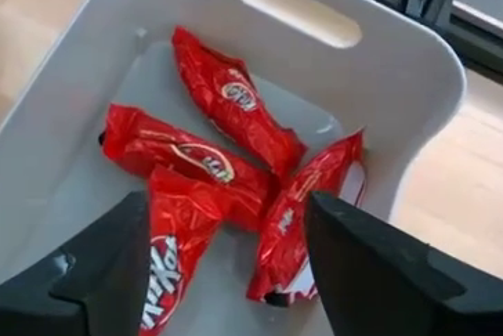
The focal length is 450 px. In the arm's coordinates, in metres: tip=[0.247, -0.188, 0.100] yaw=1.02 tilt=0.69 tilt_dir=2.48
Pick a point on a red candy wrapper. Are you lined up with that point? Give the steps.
Red candy wrapper: pixel (177, 255)
Spot straight below the gripper: (203, 246)
Gap right in the image ≈ -0.011 m
Gap up in the image ≈ -0.003 m
Image right, in the arm's axes = (cos(yaw), sin(yaw)) = (cos(1.02), sin(1.02)) = (0.523, 0.852)
Image up, in the arm's axes = (-sin(yaw), cos(yaw)) = (-0.852, 0.523)
Move = gap right × image right + gap up × image up = -0.011 × (0.523, 0.852) + (-0.003) × (-0.852, 0.523) = (-0.003, -0.011) m
Goal = tip + move = (0.247, -0.188) + (-0.003, -0.011) = (0.244, -0.199) m
Distance to move = √((-0.003)² + (-0.011)²) = 0.011 m
Lined up (within 0.02 m)? 0.011 < 0.02, so yes
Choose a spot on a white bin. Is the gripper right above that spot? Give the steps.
White bin: pixel (310, 24)
Spot straight below the gripper: (203, 246)
Gap right in the image ≈ 0.046 m
Gap up in the image ≈ 0.095 m
Image right, in the arm's axes = (cos(yaw), sin(yaw)) = (cos(1.02), sin(1.02)) = (0.523, 0.852)
Image up, in the arm's axes = (-sin(yaw), cos(yaw)) = (-0.852, 0.523)
Move = gap right × image right + gap up × image up = 0.046 × (0.523, 0.852) + 0.095 × (-0.852, 0.523) = (-0.057, 0.089) m
Goal = tip + move = (0.247, -0.188) + (-0.057, 0.089) = (0.190, -0.099) m
Distance to move = √((-0.057)² + 0.089²) = 0.106 m
Lined up (within 0.02 m)? 0.106 ≥ 0.02, so no
